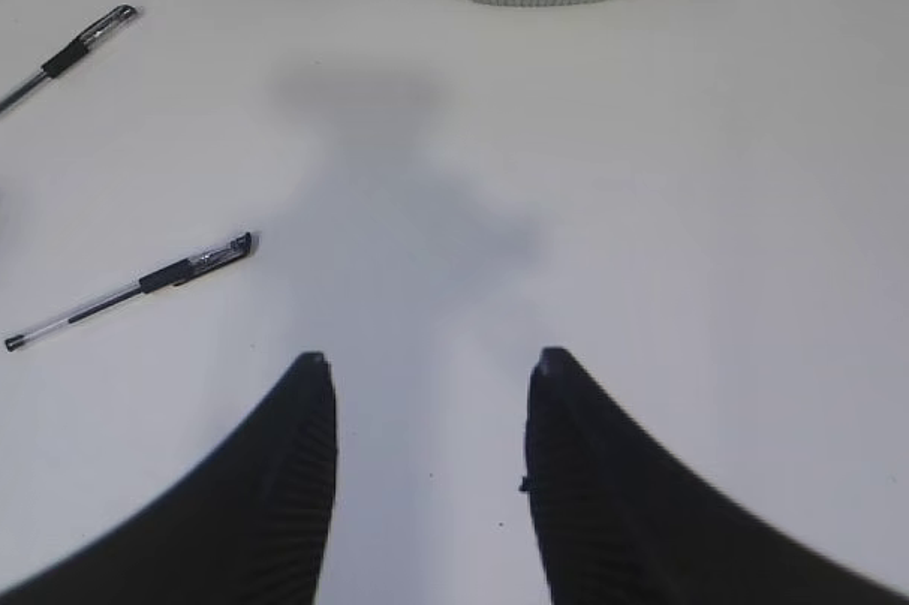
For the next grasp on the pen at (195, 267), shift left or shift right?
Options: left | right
left
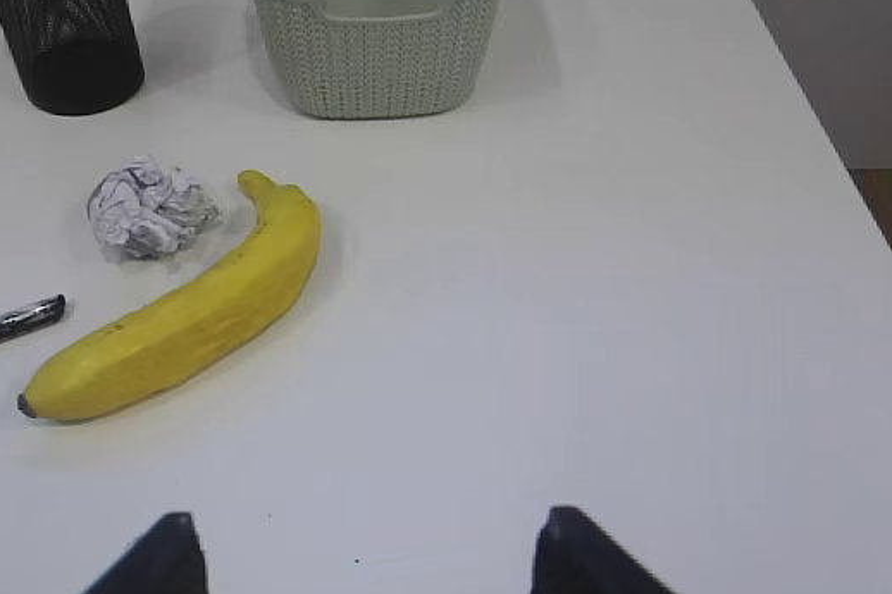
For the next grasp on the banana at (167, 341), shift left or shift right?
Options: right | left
left
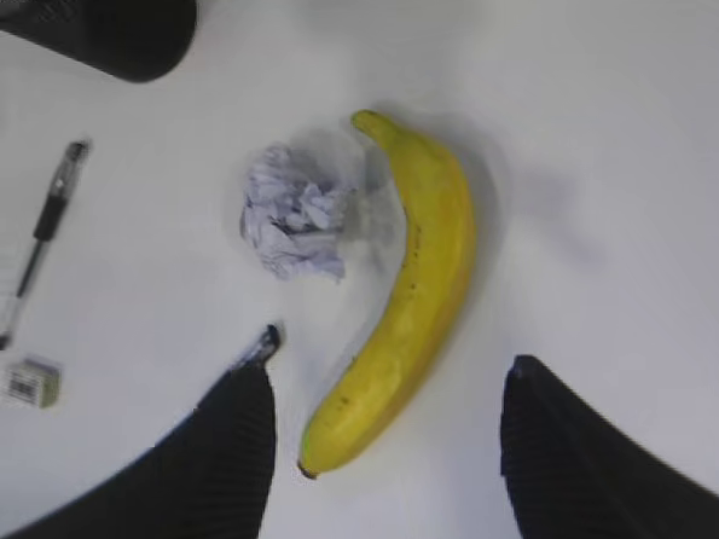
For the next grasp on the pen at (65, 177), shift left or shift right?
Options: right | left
left
